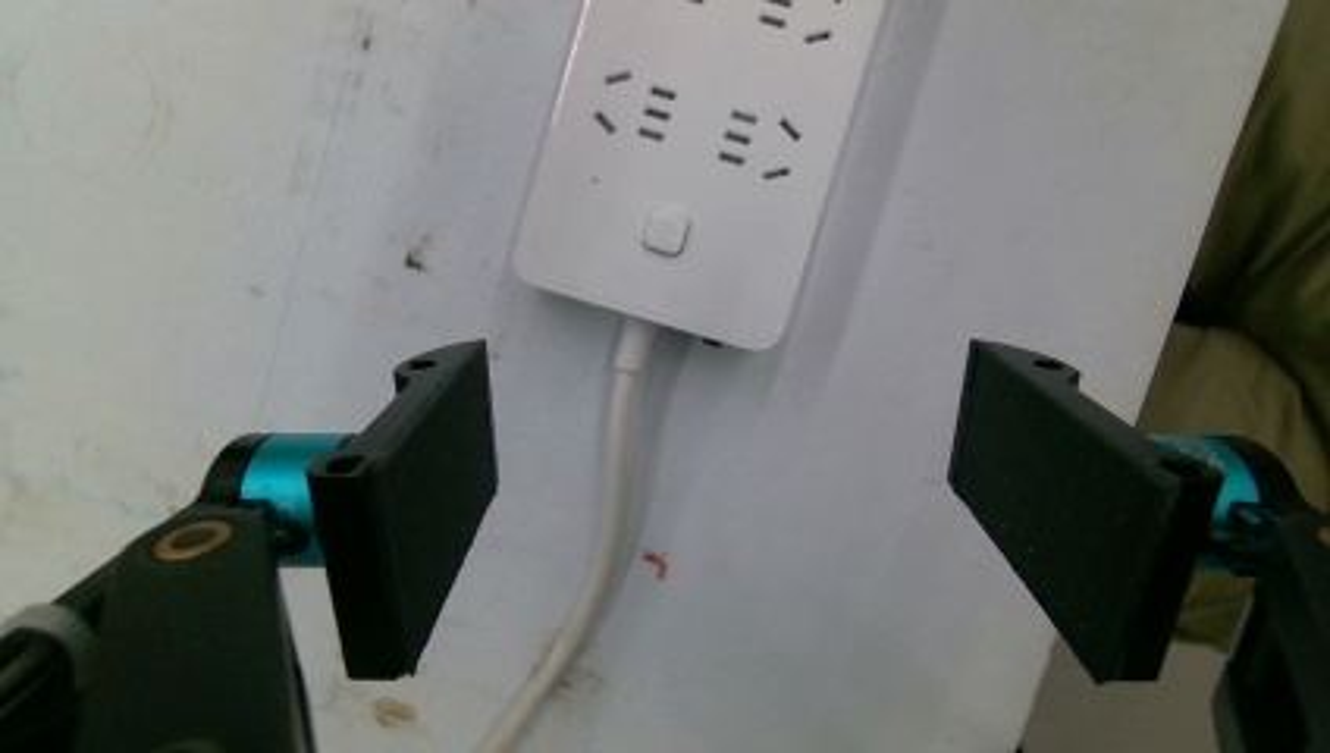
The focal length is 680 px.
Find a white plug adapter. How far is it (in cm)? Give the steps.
Pixel: (704, 108)
Edge pixels: (559, 98), (830, 179)
Size in pixels = sqrt((830 - 559)**2 + (179 - 98)**2) = 283 px
Actual size ~ 8.5 cm
Depth = focal length * actual size / size in pixels = 680 * 8.5 / 283 = 20.4 cm
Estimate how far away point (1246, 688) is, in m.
0.067
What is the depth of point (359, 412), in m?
0.241
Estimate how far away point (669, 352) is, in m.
0.237
